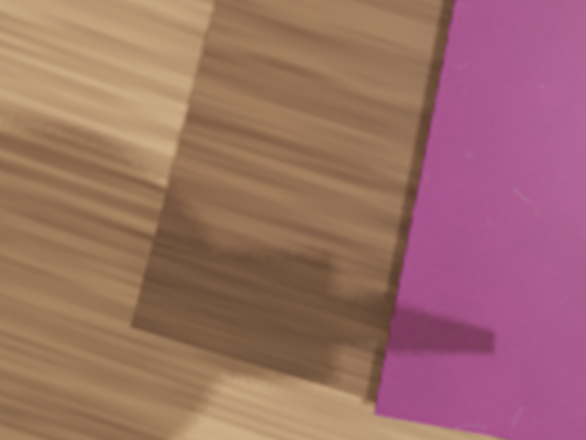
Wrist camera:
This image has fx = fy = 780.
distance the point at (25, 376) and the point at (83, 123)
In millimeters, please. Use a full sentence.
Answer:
The point at (25, 376) and the point at (83, 123) sit about 52 mm from each other.
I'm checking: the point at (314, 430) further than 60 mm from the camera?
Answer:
Yes.
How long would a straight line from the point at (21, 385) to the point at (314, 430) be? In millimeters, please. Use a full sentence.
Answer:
The point at (21, 385) and the point at (314, 430) sit about 58 mm from each other.
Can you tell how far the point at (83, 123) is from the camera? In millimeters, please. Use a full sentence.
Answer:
From the viewpoint of this photo, the point at (83, 123) is 144 mm away.
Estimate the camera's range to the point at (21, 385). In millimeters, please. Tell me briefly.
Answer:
The depth at the point at (21, 385) is 159 mm.
